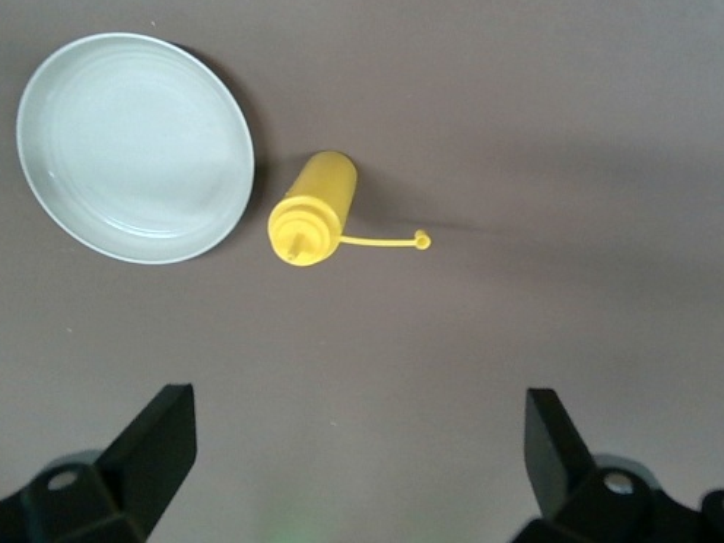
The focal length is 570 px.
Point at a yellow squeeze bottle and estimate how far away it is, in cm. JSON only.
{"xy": [308, 218], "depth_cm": 35.3}
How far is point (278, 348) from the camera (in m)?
0.555
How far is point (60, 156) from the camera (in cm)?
48.5
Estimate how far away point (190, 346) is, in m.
0.556
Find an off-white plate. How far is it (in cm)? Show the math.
Location: (133, 142)
Endpoints: (46, 59), (224, 237)
Apparent size = √((224 - 46)² + (237 - 59)²) = 252 px
Actual size ≈ 19.9 cm
Depth = focal length × actual size / apparent size = 570 × 19.9 / 252 = 45.0 cm
